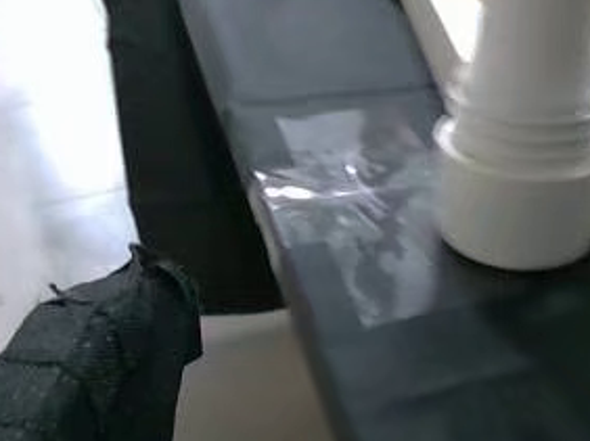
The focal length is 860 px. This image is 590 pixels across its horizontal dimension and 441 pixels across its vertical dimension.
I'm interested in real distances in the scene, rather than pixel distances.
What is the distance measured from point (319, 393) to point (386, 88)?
0.191 meters

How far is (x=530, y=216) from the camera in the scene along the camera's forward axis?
25.6 cm

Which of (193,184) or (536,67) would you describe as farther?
(193,184)

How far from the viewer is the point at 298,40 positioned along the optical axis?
456 millimetres

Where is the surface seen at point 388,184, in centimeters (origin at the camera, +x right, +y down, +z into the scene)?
(3.6, -1.4, 31.9)

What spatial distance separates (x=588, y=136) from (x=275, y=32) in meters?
0.255

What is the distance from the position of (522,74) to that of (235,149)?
153 millimetres

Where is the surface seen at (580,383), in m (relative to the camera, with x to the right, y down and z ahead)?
(0.077, 0.044, 0.222)

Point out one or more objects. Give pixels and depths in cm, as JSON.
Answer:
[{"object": "ribbed collar", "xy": [524, 128], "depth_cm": 24.7}]

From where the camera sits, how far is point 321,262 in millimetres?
279

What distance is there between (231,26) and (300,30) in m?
0.039

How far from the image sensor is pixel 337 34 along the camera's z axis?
18.21 inches

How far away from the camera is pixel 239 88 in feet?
1.328

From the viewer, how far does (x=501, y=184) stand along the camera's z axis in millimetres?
254

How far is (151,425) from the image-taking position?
93 millimetres

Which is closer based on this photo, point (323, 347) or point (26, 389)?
point (26, 389)

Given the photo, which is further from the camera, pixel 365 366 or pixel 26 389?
pixel 365 366

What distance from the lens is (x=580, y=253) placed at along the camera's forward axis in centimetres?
26.7
